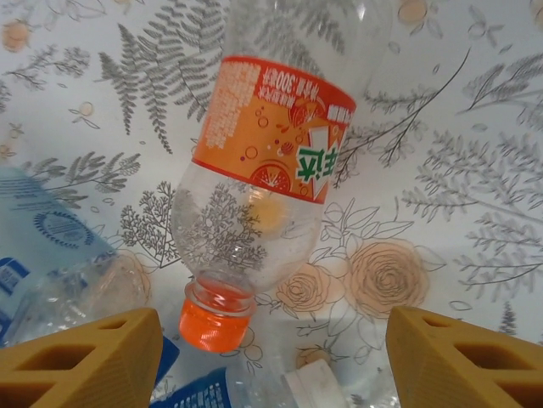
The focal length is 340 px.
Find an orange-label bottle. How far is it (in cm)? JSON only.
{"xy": [276, 125], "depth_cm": 11.2}
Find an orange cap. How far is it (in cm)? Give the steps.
Position in the image: (212, 331)
Opposite edges: (179, 319), (242, 337)
Span in the image = sqrt((242 - 179)**2 + (337 - 319)**2) = 66 px
Actual span ~ 2.8 cm
Distance from the camera = focal length * actual span / span in the image = 340 * 2.8 / 66 = 14.4 cm
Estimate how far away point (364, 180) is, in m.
0.16
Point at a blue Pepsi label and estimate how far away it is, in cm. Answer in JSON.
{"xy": [208, 391], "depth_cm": 14.3}
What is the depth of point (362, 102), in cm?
16.3
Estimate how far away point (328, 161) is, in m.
0.12
